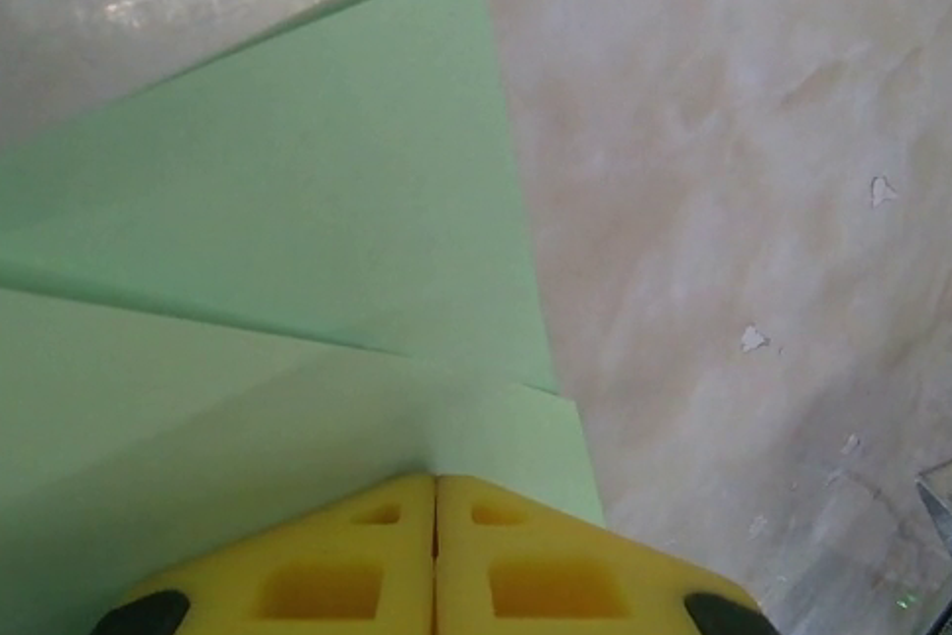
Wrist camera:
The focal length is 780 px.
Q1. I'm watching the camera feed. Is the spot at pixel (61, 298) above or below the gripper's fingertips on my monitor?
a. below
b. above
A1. b

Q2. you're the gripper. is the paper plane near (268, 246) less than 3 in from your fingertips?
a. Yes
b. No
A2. a

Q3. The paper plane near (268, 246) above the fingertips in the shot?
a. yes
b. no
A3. a

